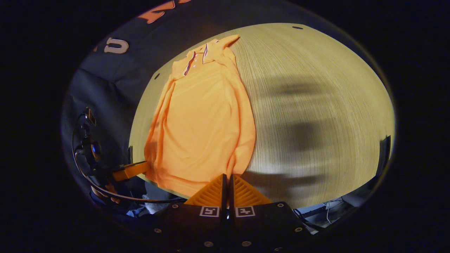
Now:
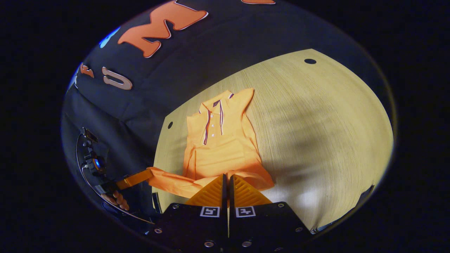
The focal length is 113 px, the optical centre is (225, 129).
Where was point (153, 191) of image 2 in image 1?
[129, 145]
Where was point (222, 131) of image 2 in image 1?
[203, 61]
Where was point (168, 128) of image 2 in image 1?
[155, 79]
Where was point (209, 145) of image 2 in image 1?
[189, 74]
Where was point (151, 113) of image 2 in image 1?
[140, 71]
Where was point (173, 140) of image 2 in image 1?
[157, 88]
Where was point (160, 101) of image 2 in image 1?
[151, 57]
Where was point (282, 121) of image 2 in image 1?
[261, 48]
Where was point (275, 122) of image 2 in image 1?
[254, 49]
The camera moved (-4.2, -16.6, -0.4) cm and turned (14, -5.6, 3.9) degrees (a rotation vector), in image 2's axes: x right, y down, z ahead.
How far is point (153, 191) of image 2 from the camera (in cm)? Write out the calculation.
Same point in image 1: (129, 145)
Lens distortion: too large to triangulate
Estimated depth ≈ 45.1 cm
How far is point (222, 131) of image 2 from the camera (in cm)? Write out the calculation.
Same point in image 1: (203, 61)
Lens distortion: too large to triangulate
Estimated depth ≈ 35.2 cm
